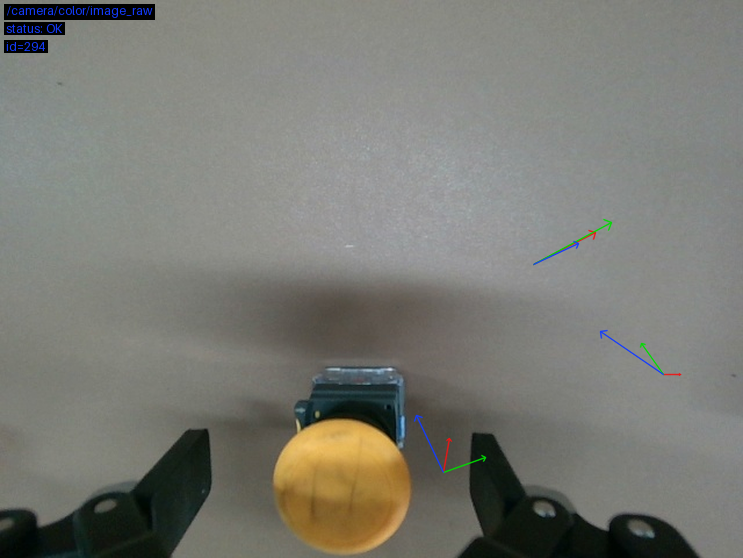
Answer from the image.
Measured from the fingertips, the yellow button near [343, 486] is 40 mm away.
